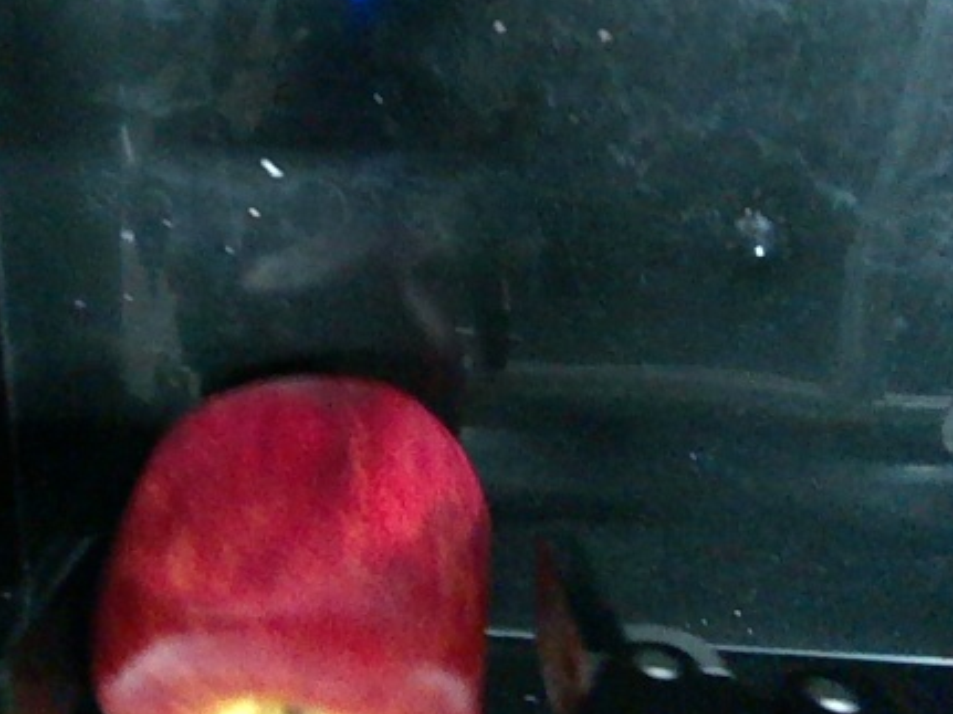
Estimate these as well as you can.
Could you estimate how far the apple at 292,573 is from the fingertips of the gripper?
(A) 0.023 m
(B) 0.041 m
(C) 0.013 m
B
